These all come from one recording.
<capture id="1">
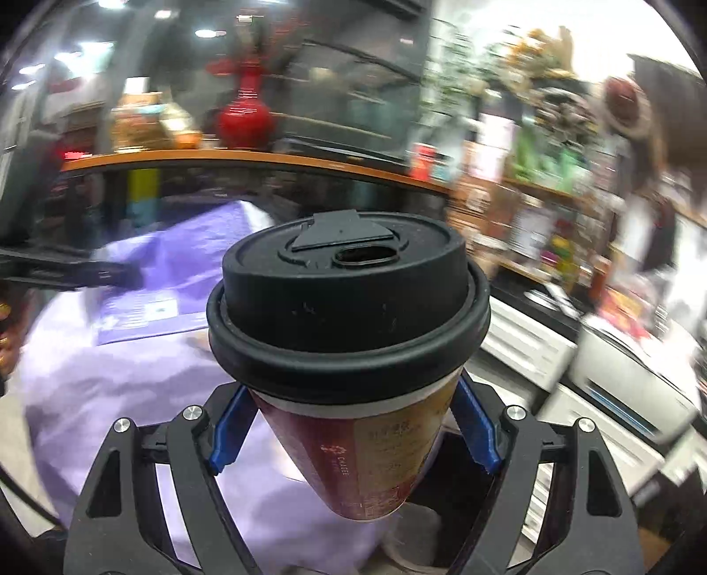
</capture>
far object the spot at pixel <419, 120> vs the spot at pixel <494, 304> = the spot at pixel <419, 120>
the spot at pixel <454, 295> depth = 7 centimetres
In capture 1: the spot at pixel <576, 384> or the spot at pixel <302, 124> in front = the spot at pixel <576, 384>
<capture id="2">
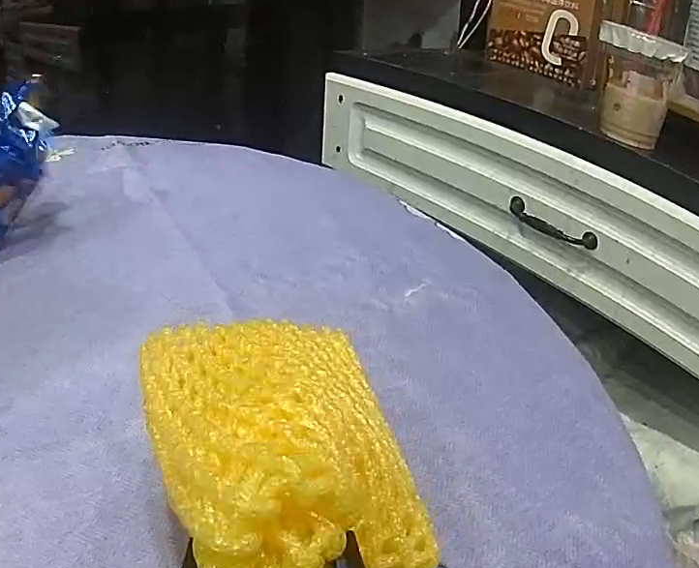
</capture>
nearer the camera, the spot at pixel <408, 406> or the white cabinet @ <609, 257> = the spot at pixel <408, 406>
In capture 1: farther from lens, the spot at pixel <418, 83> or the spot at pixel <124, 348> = the spot at pixel <418, 83>
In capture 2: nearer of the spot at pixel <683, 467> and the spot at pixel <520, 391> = the spot at pixel <520, 391>
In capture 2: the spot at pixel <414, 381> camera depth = 26 centimetres
